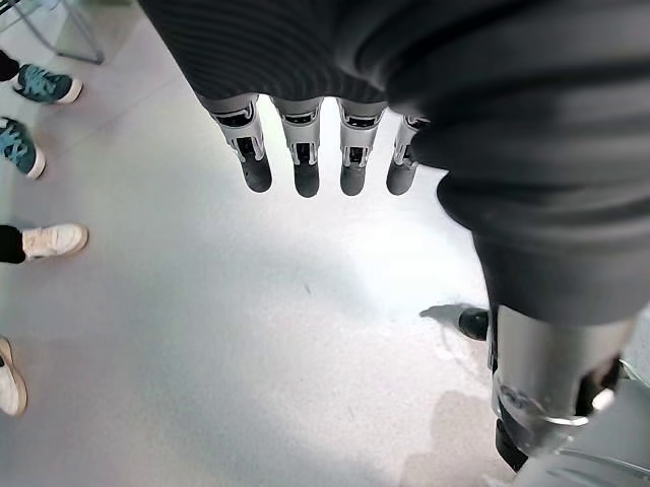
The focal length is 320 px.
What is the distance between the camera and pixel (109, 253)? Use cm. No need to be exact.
97 centimeters.
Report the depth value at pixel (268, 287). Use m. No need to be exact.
0.79 meters.
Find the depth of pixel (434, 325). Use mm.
649 millimeters.
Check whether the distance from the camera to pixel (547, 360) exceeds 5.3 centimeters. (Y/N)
Y.
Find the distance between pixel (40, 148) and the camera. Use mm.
1038 millimeters.
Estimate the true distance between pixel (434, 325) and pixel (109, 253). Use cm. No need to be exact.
95 centimeters.
